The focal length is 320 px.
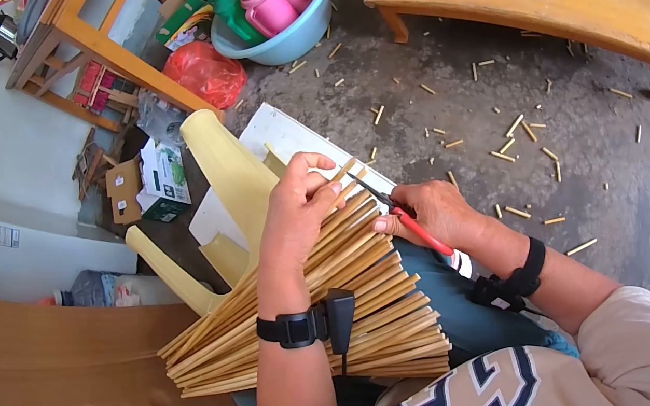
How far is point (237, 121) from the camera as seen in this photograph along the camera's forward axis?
1.117 metres

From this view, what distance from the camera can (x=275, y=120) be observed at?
75.4 centimetres

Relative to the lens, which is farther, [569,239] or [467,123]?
[467,123]

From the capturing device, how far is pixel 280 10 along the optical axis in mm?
848

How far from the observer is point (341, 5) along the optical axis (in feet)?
3.316

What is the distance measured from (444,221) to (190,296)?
15.55 inches

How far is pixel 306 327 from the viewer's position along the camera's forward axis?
296 mm

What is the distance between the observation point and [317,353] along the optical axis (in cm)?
30.7

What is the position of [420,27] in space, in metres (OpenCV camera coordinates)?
(0.297, -0.564, 0.882)

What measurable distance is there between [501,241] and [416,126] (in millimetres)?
605

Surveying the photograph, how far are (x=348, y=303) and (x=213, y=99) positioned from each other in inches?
38.78

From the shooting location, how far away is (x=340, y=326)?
1.036ft

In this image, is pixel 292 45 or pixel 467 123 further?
pixel 292 45

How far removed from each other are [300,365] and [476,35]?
3.210 feet

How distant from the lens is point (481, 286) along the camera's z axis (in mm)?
340

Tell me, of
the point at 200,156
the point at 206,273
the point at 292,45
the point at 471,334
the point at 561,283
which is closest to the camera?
the point at 561,283

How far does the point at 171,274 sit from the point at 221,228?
0.312 m

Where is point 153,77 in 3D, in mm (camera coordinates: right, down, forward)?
(-534, -354, 812)

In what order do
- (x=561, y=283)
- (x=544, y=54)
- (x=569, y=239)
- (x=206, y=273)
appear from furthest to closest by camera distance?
(x=206, y=273) > (x=544, y=54) > (x=569, y=239) > (x=561, y=283)

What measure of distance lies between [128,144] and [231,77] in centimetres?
83.6

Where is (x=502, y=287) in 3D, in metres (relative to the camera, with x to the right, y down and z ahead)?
(0.202, 0.104, 0.321)

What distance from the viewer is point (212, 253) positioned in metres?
0.740

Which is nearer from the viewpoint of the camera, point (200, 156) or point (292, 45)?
point (200, 156)
